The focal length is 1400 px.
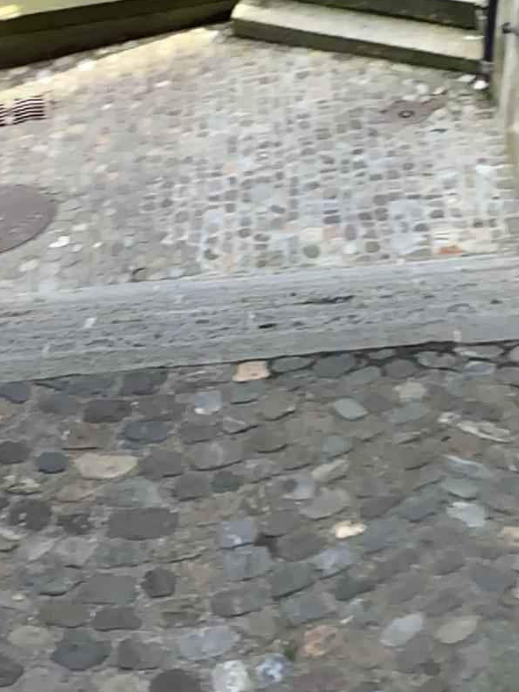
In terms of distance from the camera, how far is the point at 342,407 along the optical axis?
3.21 metres

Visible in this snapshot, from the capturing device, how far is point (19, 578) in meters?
2.82

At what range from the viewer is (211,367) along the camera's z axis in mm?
3386

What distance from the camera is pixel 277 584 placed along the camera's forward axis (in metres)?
2.74

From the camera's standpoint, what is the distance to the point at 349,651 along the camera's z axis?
102 inches

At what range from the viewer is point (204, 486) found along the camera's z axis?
302 centimetres

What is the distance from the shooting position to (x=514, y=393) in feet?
10.4
